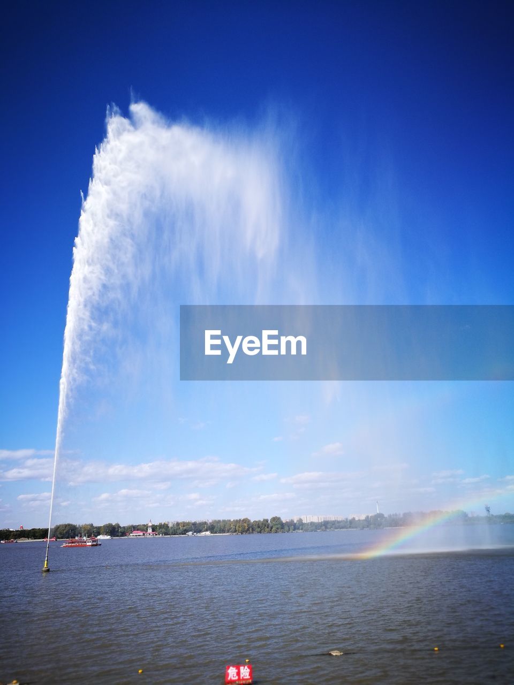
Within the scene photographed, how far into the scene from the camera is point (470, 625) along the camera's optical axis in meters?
30.8

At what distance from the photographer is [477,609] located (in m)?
35.6

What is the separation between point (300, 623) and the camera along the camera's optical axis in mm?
33562

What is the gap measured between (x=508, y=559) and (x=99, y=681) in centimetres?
7207

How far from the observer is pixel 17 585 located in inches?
2579

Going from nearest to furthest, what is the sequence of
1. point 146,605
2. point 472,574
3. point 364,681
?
point 364,681 → point 146,605 → point 472,574

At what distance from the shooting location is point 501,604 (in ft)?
122

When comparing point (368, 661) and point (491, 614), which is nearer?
point (368, 661)

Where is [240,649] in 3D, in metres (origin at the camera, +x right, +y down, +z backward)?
(-1.05, 19.14, -27.31)

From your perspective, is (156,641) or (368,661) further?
(156,641)

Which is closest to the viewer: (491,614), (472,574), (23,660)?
(23,660)

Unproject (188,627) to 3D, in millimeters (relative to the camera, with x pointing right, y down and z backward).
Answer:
(-5286, 21907, -33719)

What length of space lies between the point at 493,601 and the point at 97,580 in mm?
54967

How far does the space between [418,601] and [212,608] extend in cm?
1880

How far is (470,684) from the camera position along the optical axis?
68.1ft

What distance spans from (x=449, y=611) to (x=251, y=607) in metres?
17.1

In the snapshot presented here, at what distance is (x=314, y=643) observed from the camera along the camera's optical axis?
1112 inches

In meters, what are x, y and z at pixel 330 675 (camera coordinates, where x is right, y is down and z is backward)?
(3.80, 17.18, -22.62)

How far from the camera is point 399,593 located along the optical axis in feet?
146

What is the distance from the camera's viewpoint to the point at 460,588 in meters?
45.8

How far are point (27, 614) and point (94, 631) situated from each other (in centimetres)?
1269

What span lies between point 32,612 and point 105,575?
113ft

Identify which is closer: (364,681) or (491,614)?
(364,681)
